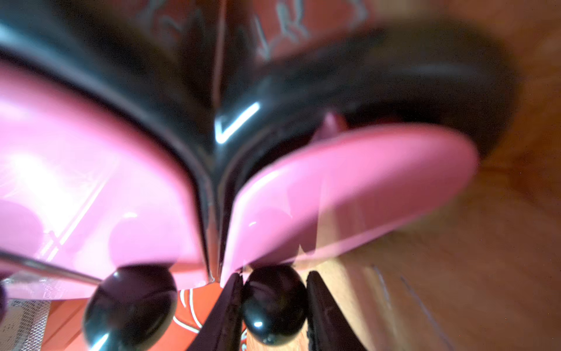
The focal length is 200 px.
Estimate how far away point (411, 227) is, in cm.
6.4
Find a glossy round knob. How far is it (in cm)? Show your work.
Position in the image: (273, 293)
Edges: (242, 308), (307, 302)
Span in pixels = √((307 - 242)² + (308 - 302)²) = 65 px
Real span ≈ 2.6 cm
Distance from the camera = focal length · real span / span in pixels = 200 · 2.6 / 65 = 8.0 cm
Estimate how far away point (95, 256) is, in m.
0.064
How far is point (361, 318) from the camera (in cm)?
8.5
